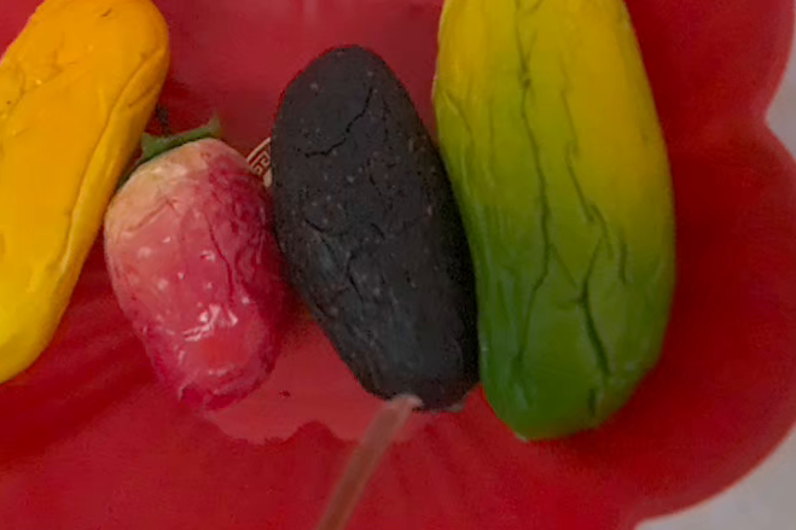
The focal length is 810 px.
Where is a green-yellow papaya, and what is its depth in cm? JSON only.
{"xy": [540, 91], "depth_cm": 18.9}
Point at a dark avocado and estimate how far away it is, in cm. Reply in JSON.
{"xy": [362, 201], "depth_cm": 20.3}
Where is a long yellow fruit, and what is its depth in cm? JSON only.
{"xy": [9, 221], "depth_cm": 21.5}
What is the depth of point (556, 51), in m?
0.191
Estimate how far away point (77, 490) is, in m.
0.227
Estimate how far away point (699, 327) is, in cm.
18.9
